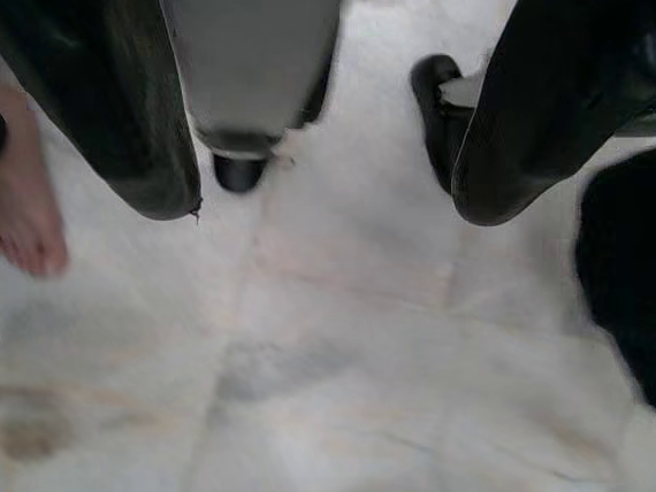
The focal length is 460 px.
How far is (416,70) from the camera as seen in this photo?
22.89 inches

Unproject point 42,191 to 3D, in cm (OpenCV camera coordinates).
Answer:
(-35.6, -6.8, 55.4)

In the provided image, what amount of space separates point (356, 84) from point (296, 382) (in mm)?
400

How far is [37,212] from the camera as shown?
55.0 cm

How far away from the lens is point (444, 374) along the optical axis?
0.614 m

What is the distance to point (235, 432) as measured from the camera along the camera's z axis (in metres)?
0.589

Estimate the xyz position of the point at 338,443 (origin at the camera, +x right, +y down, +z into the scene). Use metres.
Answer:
(0.013, 0.261, 0.602)

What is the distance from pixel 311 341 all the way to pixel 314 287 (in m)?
0.072

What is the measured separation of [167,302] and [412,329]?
0.322 meters

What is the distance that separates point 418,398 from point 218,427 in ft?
0.875

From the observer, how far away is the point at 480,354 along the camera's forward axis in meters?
0.619

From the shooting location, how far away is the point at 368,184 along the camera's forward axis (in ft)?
1.971

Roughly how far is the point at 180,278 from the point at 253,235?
109 millimetres

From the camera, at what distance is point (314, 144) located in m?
0.593

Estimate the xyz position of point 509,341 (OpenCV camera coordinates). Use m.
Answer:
(0.246, 0.131, 0.624)

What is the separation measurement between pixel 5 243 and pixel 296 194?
0.364m

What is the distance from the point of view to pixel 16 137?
0.528m

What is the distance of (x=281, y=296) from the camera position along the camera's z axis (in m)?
0.594
